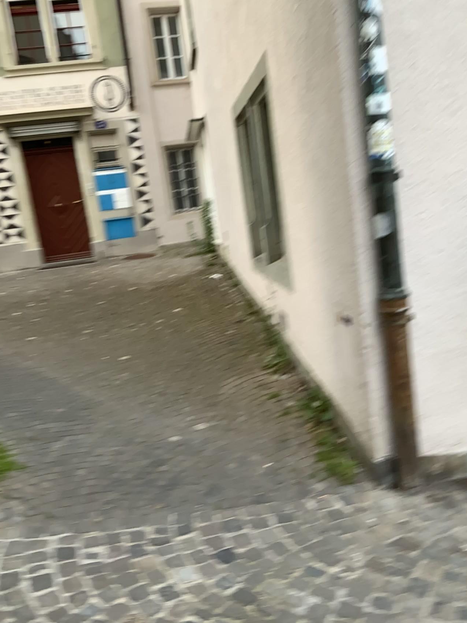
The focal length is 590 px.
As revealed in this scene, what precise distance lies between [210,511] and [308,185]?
6.02ft

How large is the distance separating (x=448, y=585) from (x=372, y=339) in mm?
1054

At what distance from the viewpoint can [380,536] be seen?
2390mm

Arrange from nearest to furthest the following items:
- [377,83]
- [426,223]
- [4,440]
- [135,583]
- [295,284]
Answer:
[135,583]
[377,83]
[426,223]
[4,440]
[295,284]

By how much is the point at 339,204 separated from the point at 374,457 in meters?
1.24

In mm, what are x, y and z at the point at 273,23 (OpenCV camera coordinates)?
(251, -1822, 3688)

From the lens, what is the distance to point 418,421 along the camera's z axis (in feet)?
9.25

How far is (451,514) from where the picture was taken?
2513 mm

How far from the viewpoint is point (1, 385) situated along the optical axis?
15.8 ft

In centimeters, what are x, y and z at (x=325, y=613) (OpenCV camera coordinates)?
(31, 101, 198)

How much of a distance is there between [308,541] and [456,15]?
2.32 m

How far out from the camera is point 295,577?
7.14ft

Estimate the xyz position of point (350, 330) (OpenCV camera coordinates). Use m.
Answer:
(0.59, 0.10, 2.97)

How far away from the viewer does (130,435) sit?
3.63m

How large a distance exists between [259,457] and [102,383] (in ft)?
6.40

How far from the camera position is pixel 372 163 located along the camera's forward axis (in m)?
2.50

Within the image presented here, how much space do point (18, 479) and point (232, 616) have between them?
5.10 feet

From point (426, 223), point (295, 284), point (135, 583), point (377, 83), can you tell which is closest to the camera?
point (135, 583)

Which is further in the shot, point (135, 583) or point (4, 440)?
point (4, 440)

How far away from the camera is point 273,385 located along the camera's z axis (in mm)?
4250

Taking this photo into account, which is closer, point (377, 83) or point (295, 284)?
point (377, 83)

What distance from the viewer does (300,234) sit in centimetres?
381
